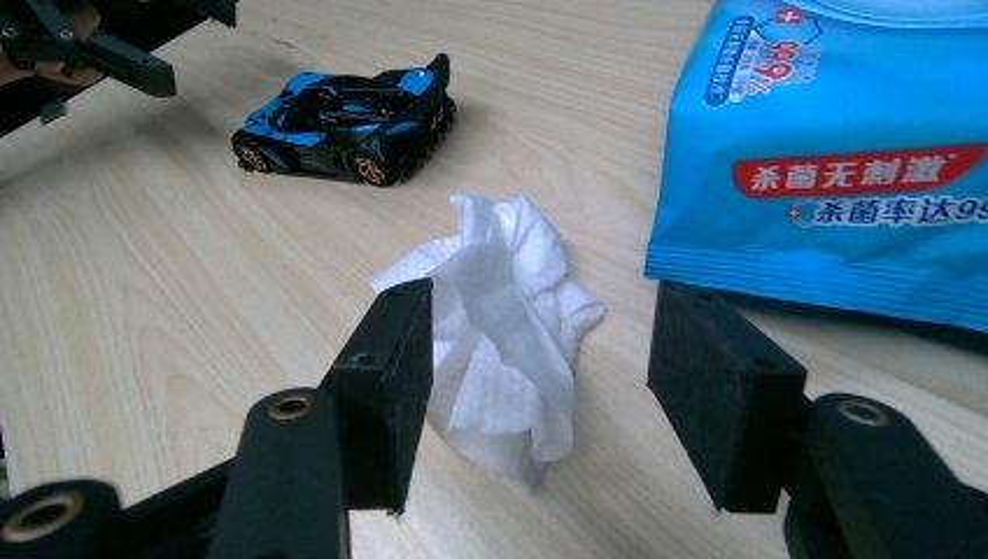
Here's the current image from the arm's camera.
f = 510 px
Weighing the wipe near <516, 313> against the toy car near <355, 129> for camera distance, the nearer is the wipe.
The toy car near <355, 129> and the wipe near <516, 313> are 14 centimeters apart.
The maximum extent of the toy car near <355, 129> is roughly 13 centimeters.
